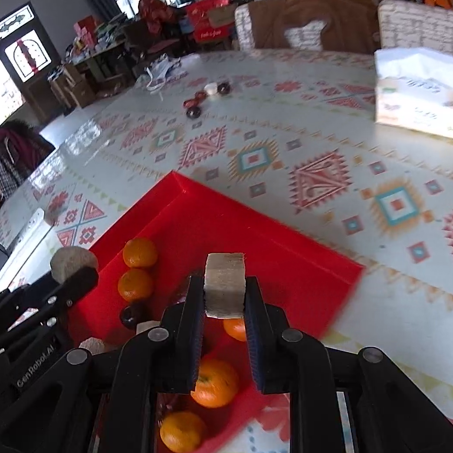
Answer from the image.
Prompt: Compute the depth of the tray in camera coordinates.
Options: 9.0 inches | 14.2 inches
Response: 9.0 inches

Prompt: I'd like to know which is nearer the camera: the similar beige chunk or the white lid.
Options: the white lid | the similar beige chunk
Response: the similar beige chunk

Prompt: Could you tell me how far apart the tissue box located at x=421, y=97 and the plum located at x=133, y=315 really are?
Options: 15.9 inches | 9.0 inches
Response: 15.9 inches

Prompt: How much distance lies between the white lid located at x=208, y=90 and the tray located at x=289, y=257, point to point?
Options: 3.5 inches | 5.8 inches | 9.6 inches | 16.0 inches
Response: 16.0 inches

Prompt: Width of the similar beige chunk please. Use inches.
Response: 0.7 inches

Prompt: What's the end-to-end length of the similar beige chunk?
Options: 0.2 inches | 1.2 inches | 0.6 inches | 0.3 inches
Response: 1.2 inches

